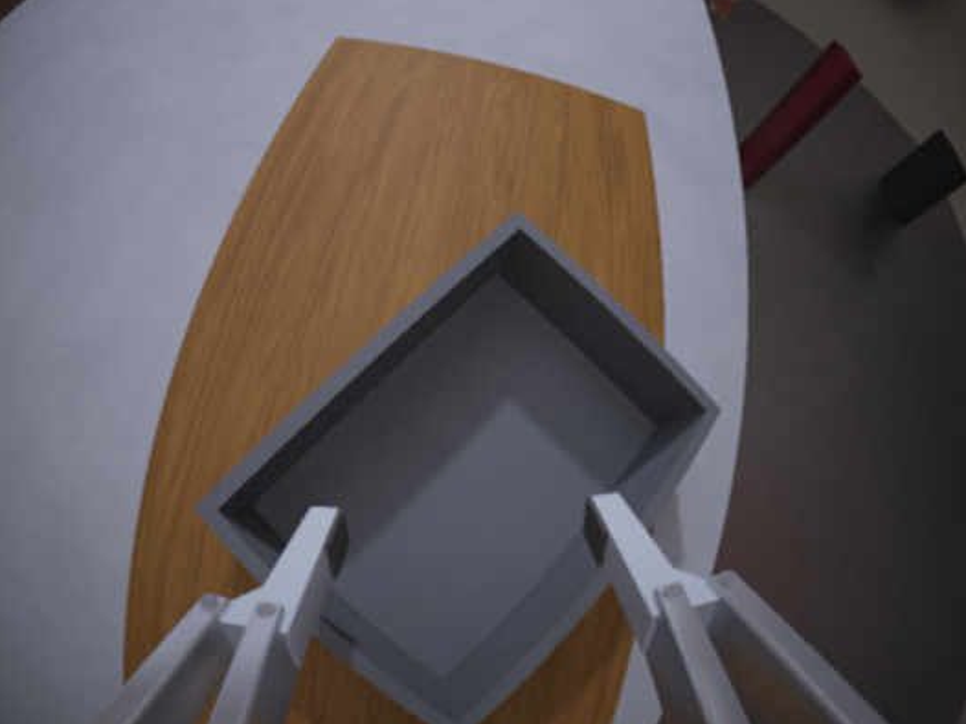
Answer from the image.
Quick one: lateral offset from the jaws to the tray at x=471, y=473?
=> 0.005 m to the right, roughly.
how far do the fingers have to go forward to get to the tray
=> 0.070 m or so.
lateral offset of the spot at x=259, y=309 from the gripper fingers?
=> Roughly 0.103 m to the left.
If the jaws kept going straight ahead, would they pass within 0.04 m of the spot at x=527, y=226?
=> No
